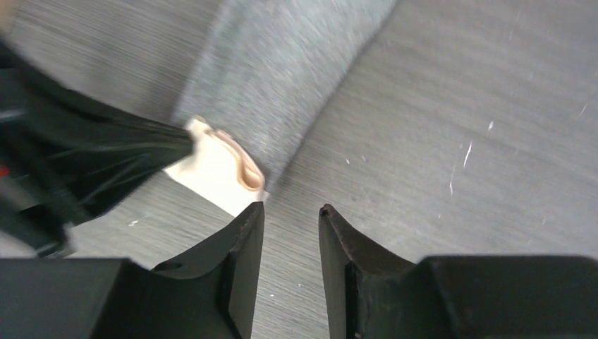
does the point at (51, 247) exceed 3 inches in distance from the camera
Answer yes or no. yes
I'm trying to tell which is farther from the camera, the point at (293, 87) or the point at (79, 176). the point at (293, 87)
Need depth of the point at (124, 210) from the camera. 9.4 inches
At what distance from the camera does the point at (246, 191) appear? 8.4 inches
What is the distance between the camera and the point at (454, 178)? 8.7 inches
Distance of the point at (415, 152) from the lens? 8.7 inches
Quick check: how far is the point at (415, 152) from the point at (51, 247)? 9.0 inches
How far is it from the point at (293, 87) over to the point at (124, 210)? 6.4 inches
